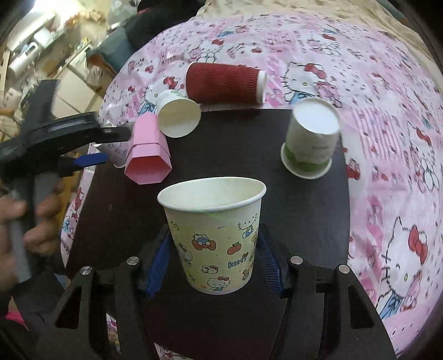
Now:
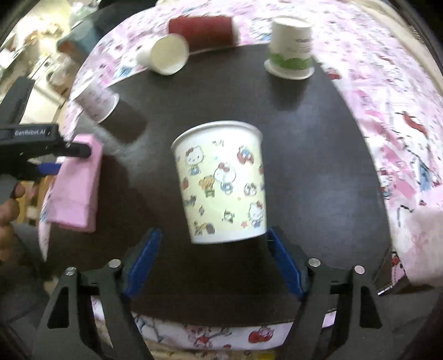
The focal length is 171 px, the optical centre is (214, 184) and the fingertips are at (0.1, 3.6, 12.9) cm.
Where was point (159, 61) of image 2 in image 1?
[170, 122]
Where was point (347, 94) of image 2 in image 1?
[357, 201]
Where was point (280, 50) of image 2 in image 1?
[294, 150]
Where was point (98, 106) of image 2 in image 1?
[118, 156]
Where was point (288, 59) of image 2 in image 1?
[300, 162]
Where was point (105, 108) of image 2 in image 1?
[124, 159]
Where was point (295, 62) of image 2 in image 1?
[307, 165]
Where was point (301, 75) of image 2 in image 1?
[312, 174]
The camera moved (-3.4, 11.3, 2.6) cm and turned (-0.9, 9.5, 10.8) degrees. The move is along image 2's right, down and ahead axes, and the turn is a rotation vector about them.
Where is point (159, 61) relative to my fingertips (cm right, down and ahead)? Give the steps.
Match in image 1: (170, 122)
Lens distortion: too large to triangulate
Depth by eye ≈ 20.9 cm
Right of the camera ≈ -8.8 cm
Down from the camera ≈ -19.5 cm
From the fingertips = (right, down, depth) − fingertips = (-8.8, -19.5, 20.9) − (0.1, 3.6, 12.9) = (-8.9, -23.1, 8.0) cm
Between the fingers? no
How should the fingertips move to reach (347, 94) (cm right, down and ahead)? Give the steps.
Match in image 1: (357, 201)
Lens distortion: too large to triangulate
Depth by eye ≈ 15.7 cm
Right of the camera ≈ 18.4 cm
Down from the camera ≈ -12.4 cm
From the fingertips = (right, down, depth) − fingertips = (18.4, -12.4, 15.7) − (0.1, 3.6, 12.9) = (18.3, -16.0, 2.8) cm
Between the fingers? no
